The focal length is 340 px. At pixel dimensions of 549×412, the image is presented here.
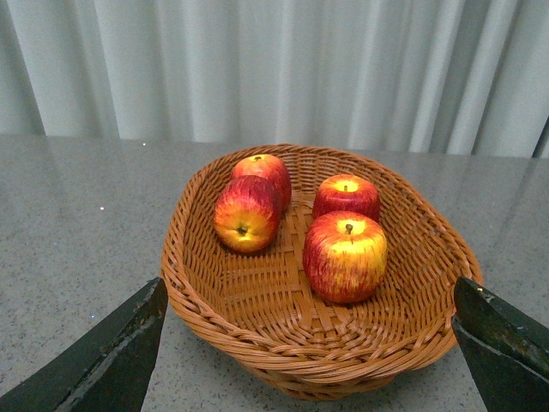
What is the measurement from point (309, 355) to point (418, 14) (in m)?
0.607

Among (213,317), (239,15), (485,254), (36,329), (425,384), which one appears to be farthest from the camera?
(239,15)

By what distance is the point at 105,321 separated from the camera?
0.255 ft

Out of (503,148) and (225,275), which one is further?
(503,148)

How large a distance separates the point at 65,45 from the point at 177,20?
21.6 centimetres

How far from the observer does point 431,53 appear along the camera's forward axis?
0.587m

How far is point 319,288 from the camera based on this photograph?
0.901 ft

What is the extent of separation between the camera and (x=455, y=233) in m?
0.283

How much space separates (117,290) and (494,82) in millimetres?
698

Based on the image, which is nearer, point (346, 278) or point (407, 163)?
point (346, 278)

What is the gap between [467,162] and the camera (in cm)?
61.9

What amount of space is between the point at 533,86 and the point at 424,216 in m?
0.473

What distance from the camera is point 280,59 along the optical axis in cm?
58.6

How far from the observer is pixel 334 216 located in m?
0.284

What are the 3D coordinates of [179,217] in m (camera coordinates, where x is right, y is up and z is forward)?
(-0.081, -0.006, 0.293)

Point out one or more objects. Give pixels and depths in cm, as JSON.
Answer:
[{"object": "wicker basket", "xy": [257, 336], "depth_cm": 18.5}]

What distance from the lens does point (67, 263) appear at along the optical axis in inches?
13.25

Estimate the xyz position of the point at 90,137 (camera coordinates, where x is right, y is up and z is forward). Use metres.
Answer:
(-0.364, 0.145, 0.673)
